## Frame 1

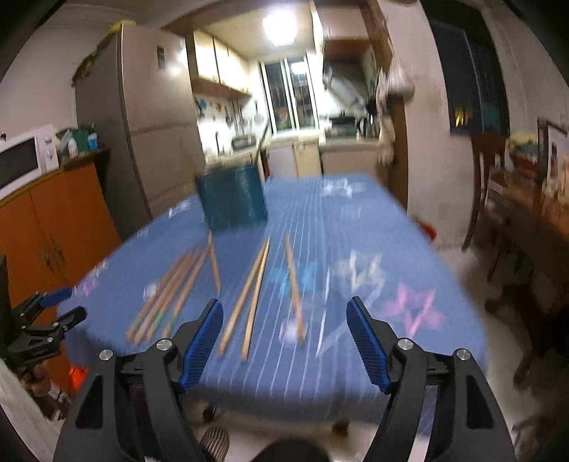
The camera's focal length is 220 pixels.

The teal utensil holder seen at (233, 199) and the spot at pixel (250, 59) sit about 365.0 centimeters from each other.
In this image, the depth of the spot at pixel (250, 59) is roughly 263.0 centimeters.
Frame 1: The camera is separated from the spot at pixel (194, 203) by 79.4 centimeters.
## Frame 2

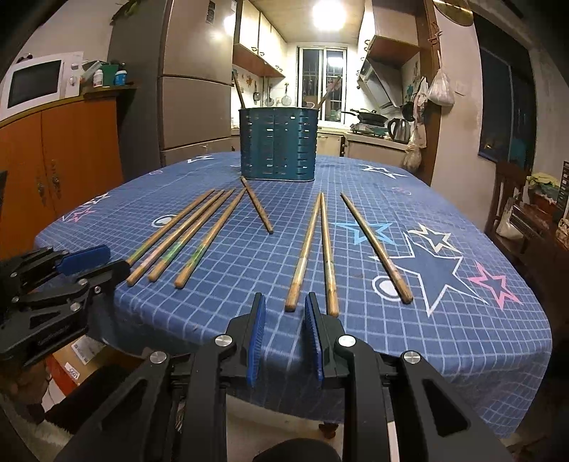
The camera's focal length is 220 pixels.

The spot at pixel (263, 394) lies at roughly 11.5 centimeters from the camera.
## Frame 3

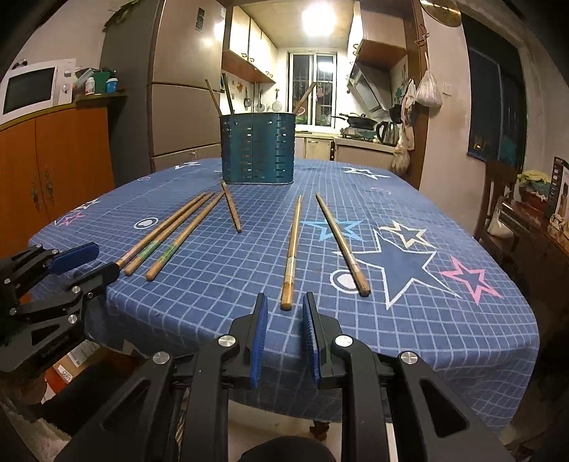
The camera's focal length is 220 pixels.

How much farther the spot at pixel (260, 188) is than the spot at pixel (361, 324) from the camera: 26.9 centimeters.
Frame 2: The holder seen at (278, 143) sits 37.2 centimeters from the camera.
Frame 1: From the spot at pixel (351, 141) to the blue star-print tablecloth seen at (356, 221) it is 143.6 centimeters.
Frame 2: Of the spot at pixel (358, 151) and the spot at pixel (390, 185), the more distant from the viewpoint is the spot at pixel (358, 151).
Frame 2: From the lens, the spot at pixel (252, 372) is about 6.7 centimeters away.
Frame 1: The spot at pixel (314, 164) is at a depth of 295.1 centimeters.
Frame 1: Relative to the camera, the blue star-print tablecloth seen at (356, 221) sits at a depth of 42.1 centimeters.
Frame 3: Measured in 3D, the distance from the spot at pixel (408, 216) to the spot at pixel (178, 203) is 35.9 centimeters.
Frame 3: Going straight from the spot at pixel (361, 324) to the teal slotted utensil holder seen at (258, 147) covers 35.8 centimeters.
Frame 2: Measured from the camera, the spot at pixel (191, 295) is 14.0 centimeters away.
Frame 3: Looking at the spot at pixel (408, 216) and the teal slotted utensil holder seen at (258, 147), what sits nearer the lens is the spot at pixel (408, 216).
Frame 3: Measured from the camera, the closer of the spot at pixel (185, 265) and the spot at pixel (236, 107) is the spot at pixel (185, 265).
